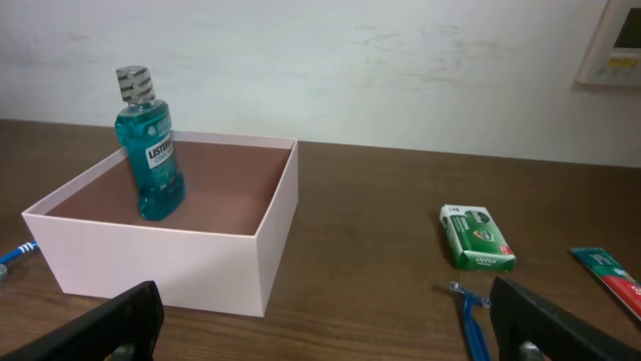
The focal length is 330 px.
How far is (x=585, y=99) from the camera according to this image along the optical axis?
21.06 inches

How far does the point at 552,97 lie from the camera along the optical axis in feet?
1.773

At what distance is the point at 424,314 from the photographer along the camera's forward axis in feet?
0.967

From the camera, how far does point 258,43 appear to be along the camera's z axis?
0.562 m

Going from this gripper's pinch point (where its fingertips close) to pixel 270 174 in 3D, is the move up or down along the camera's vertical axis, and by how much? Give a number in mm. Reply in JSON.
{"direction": "up", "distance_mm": 40}

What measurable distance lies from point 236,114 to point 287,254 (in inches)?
14.46

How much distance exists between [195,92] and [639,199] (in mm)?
756

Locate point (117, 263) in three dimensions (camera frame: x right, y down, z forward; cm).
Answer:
(-16.6, 7.0, 26.9)

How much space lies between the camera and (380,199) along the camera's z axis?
465mm

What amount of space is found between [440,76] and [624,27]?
0.255 meters

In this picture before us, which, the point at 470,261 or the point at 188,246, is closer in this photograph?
the point at 188,246

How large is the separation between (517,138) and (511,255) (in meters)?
0.336

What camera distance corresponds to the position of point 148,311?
0.295 ft

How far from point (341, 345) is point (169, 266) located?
154 mm

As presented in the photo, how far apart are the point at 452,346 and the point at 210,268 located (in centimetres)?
20.8

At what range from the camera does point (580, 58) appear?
0.506m

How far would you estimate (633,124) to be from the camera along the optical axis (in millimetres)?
544

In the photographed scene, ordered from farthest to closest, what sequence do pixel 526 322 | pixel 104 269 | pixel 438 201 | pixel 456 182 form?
pixel 456 182 → pixel 438 201 → pixel 104 269 → pixel 526 322

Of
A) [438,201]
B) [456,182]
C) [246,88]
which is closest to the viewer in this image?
[438,201]

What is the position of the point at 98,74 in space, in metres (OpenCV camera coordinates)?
(-0.430, -0.205, 0.632)

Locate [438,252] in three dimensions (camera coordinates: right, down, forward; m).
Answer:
(0.137, 0.083, 0.369)

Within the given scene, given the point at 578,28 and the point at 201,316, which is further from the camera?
the point at 578,28

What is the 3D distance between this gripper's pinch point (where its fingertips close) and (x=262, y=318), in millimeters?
217

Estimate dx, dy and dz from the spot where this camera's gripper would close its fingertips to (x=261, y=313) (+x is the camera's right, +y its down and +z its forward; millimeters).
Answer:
(-48, 82, 188)

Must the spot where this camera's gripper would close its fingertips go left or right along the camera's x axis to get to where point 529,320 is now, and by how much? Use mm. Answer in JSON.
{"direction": "right", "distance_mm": 48}

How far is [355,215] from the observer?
0.428m
